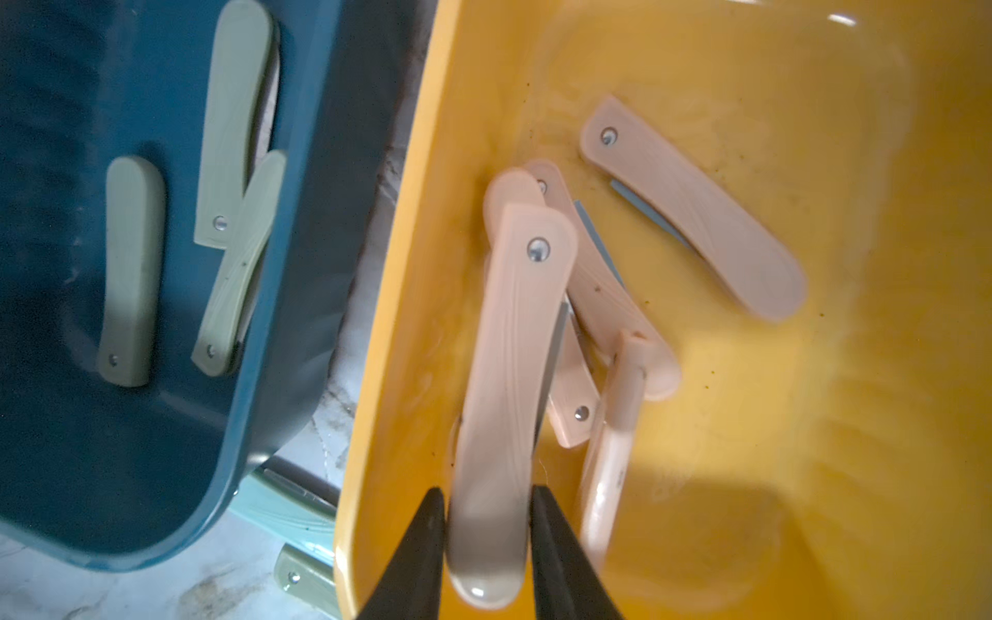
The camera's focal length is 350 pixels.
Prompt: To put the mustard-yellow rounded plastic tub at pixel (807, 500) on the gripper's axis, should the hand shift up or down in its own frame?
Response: down

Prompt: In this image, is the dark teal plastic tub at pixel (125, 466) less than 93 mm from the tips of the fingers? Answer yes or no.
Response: no

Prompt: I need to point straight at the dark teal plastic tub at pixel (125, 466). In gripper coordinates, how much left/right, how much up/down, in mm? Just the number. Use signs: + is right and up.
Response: -139, -21

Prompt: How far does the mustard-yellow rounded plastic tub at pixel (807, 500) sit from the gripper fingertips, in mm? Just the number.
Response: 119

